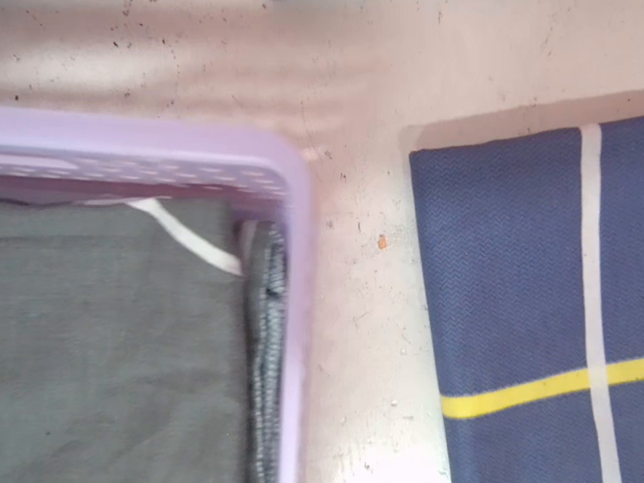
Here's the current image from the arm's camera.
What's the z-distance of the pillowcase at pixel x=24, y=383 from the camera? Answer: 208 millimeters
What's the z-distance of pixel x=461, y=177 from the camera? Answer: 217 millimeters
What's the z-distance of pixel x=5, y=229 from the camera? Answer: 214 millimeters
